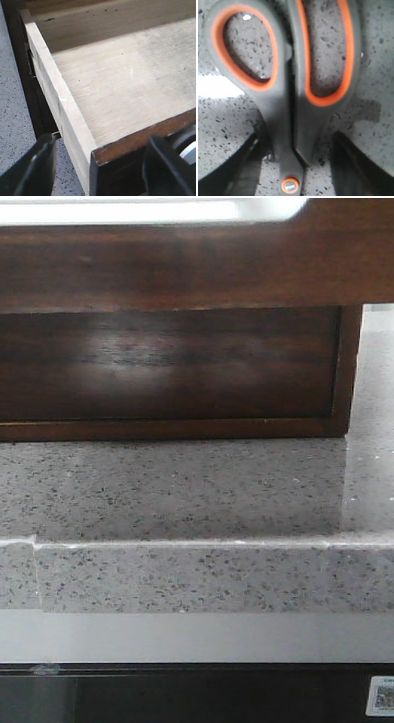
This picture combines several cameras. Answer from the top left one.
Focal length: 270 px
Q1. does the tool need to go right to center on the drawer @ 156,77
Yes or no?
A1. yes

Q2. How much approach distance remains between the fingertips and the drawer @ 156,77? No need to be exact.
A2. Close to 7 in.

